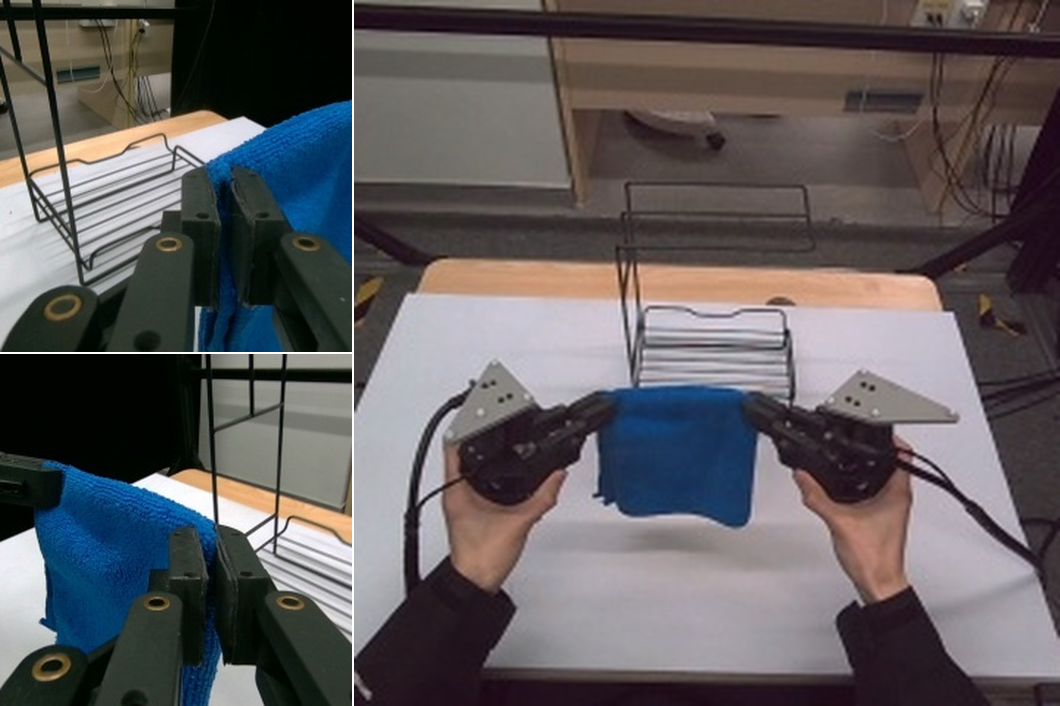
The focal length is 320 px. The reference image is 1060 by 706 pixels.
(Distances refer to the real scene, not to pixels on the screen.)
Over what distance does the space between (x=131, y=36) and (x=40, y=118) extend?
2.566 ft

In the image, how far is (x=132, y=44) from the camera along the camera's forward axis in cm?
158.9

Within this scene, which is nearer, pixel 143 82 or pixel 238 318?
pixel 238 318

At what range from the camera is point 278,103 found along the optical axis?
4.680 ft

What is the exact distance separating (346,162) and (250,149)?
0.074 m

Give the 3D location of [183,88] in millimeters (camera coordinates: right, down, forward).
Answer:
(40, -421, 1536)

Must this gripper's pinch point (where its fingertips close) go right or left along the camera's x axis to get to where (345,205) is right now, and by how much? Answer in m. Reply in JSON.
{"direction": "right", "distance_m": 0.081}

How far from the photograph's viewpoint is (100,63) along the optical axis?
1557 millimetres

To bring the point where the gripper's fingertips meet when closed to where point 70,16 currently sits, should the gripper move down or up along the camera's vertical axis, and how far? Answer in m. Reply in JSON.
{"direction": "up", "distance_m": 0.524}

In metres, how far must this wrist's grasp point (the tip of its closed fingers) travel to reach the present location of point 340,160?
0.087

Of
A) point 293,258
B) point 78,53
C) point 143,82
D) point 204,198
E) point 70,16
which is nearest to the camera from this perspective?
point 293,258

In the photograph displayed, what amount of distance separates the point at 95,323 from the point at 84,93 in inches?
85.43

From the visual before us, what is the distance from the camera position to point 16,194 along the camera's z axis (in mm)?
396

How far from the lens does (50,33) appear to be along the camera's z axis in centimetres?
134.9

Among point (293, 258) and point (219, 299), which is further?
point (219, 299)

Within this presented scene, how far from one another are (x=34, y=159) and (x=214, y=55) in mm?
1166

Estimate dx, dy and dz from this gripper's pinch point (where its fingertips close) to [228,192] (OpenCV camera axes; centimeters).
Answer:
(0.3, -0.2, -1.2)

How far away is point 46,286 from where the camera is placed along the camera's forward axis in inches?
11.58

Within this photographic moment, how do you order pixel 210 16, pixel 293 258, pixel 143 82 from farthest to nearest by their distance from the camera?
1. pixel 143 82
2. pixel 210 16
3. pixel 293 258

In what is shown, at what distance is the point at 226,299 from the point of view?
9.4 centimetres

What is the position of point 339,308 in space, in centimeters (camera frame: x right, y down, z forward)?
(2.7, 2.2, 5.2)

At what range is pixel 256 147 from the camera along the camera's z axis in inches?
4.86

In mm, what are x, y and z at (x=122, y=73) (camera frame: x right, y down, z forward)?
(-276, -530, 1662)

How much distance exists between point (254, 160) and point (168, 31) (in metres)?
1.748

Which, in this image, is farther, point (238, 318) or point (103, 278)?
point (103, 278)

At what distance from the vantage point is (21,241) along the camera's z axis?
1.101 ft

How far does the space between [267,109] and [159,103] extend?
784mm
